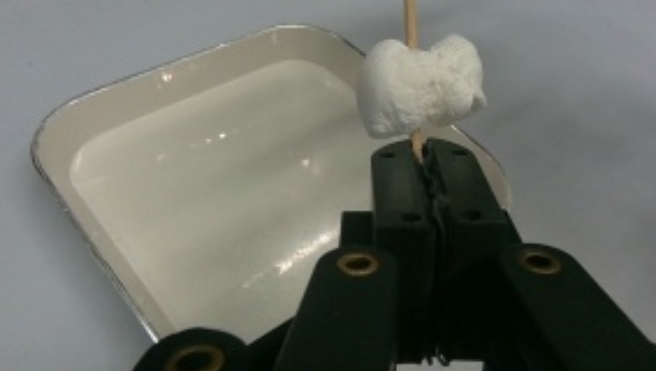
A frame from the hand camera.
- What's the 3D distance the point at (550, 42) to the point at (96, 226)?
(a) 14.0 cm
(b) 28.5 cm
(c) 58.0 cm
- b
- Distance from camera to the point at (151, 63): does it exceed 14 cm?
(a) Yes
(b) No
- a
- Which is closer to the camera if you compare the point at (425, 265) and the point at (277, 309)?
(a) the point at (277, 309)
(b) the point at (425, 265)
- b
- Can you tell if the point at (550, 42) is closer to the camera than the point at (96, 226)?
(a) No
(b) Yes
- a
- Depth estimate for the point at (253, 256), please.
(a) 33.8 cm
(b) 19.4 cm
- b
- From this vantage point, how far off is the point at (436, 246)?
(a) 12.1 cm
(b) 27.8 cm
(c) 8.0 cm
(d) 18.3 cm
- c
